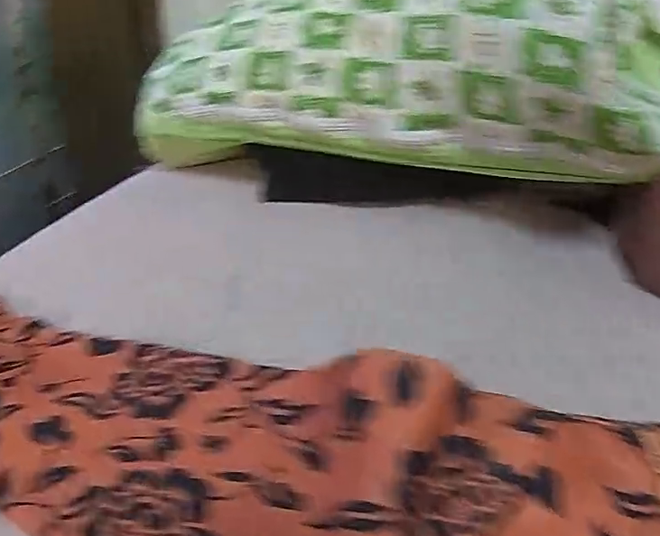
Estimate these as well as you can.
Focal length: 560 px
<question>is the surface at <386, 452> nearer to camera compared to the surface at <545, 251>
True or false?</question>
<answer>True.</answer>
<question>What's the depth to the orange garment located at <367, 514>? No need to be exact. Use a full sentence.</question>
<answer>The range from the camera to the orange garment located at <367, 514> is 209 mm.</answer>
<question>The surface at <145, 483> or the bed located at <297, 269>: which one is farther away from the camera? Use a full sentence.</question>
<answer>Ranking the surface at <145, 483> and the bed located at <297, 269> by depth, the farther comes out as the bed located at <297, 269>.</answer>
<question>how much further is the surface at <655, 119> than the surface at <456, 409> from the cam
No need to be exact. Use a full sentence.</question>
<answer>The distance from the camera to the surface at <655, 119> minus the distance to the surface at <456, 409> comes out to 64 mm.</answer>
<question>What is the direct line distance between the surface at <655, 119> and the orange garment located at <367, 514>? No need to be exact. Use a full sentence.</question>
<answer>The estimated distance from the orange garment located at <367, 514> to the surface at <655, 119> is 323 mm.</answer>
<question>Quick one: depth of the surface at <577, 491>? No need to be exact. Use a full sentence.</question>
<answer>The z-distance from the camera to the surface at <577, 491> is 225 mm.</answer>
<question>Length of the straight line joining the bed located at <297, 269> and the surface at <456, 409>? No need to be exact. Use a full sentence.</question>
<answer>Measured point to point, the bed located at <297, 269> and the surface at <456, 409> are 193 mm apart.</answer>
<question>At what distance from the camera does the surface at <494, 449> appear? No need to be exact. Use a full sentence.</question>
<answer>The distance from the camera to the surface at <494, 449> is 247 mm.</answer>
